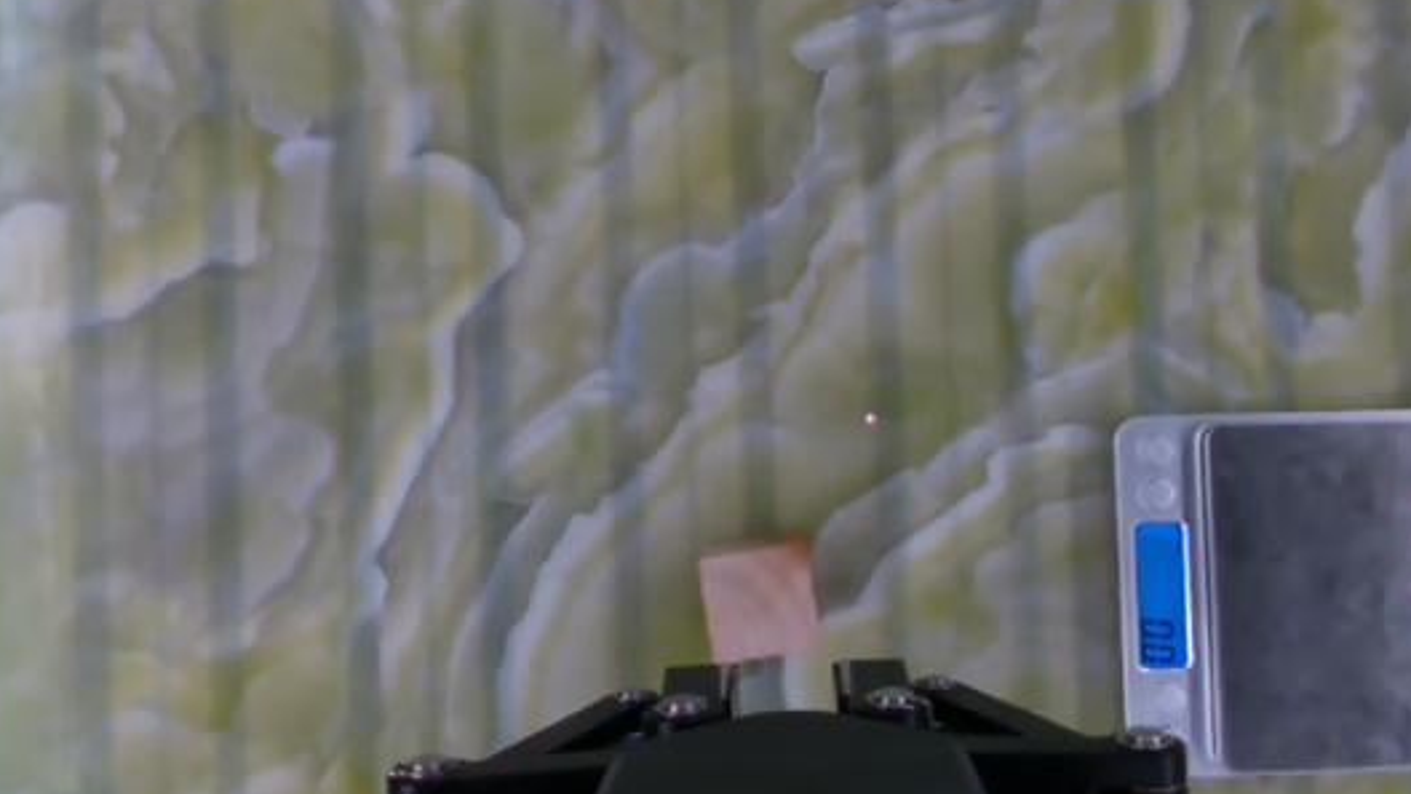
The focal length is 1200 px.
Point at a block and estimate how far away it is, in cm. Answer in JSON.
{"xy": [760, 586], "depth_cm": 33.5}
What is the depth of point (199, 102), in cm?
36.7
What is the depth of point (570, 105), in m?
0.37
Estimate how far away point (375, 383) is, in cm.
36.5
